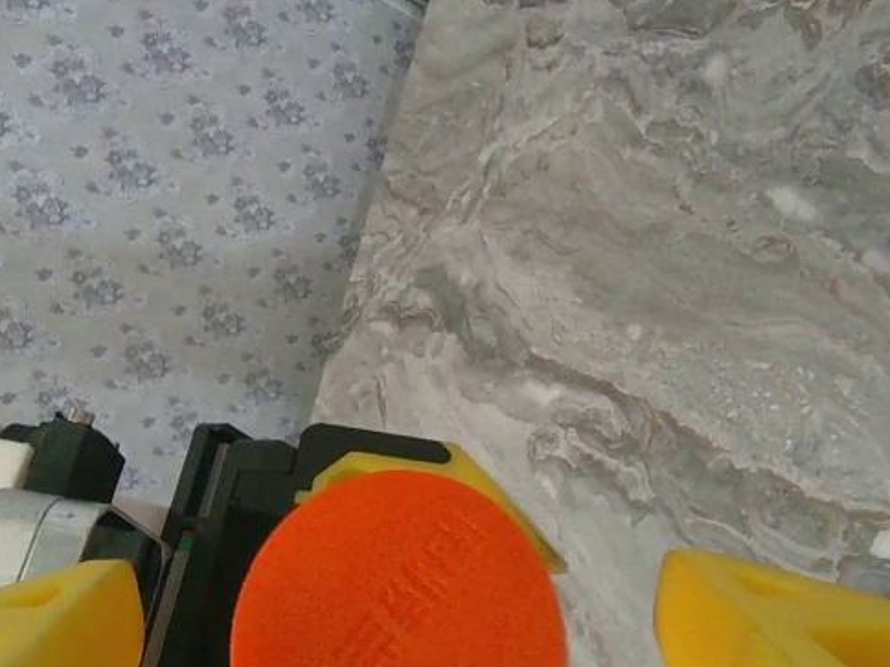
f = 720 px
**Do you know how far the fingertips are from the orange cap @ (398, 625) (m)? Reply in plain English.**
The Euclidean distance from the gripper fingertips to the orange cap @ (398, 625) is 0.009 m.

